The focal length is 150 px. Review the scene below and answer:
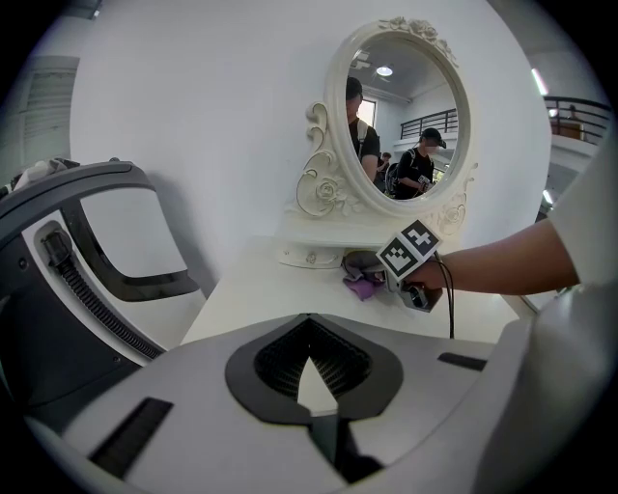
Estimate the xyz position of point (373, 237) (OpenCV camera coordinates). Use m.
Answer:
(0.180, -0.022, 0.386)

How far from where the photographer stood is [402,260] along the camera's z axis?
20.5cm

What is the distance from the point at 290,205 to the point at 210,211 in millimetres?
292

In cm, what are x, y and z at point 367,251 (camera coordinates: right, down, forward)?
(15.2, 1.4, 36.2)

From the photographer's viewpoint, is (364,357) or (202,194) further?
(202,194)

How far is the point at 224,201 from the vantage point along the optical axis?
444 mm

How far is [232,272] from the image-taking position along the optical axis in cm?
34.0

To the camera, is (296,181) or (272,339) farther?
(296,181)

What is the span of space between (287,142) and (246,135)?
0.122 metres

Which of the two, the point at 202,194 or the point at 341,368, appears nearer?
the point at 341,368

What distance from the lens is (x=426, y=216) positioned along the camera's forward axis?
43.2cm

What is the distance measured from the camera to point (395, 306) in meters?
0.297

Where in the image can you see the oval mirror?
(410,107)

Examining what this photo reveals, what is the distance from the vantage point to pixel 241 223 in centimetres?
48.6

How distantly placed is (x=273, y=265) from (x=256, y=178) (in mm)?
270

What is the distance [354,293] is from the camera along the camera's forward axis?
32.5cm

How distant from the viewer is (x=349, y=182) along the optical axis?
15.19 inches

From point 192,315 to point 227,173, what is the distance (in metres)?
0.472
